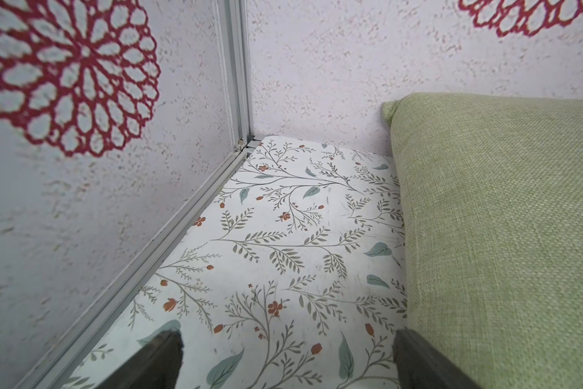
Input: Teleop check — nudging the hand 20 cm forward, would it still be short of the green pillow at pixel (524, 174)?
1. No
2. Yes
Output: 1
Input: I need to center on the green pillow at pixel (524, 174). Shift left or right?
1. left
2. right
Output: 2
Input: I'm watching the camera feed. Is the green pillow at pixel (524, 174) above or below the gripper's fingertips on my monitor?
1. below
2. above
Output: 2
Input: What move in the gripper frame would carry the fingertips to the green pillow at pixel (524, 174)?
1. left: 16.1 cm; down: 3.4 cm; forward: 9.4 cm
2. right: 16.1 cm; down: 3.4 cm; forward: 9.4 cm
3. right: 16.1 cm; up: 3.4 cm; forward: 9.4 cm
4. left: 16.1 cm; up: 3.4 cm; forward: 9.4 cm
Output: 3
